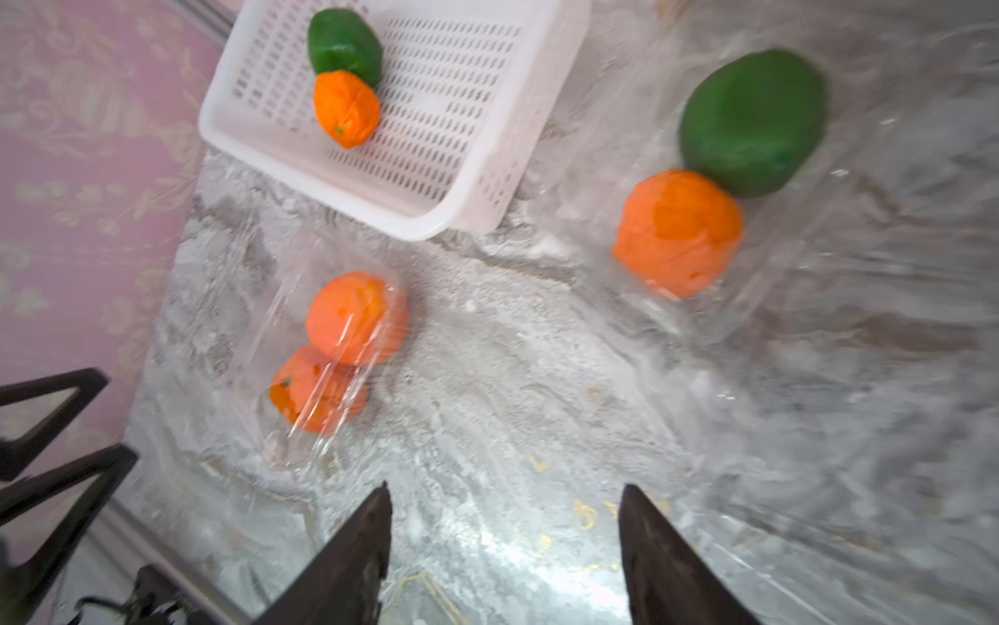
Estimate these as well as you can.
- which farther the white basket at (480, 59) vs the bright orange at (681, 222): The white basket.
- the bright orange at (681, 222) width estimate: 63 mm.
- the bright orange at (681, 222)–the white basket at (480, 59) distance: 268 mm.
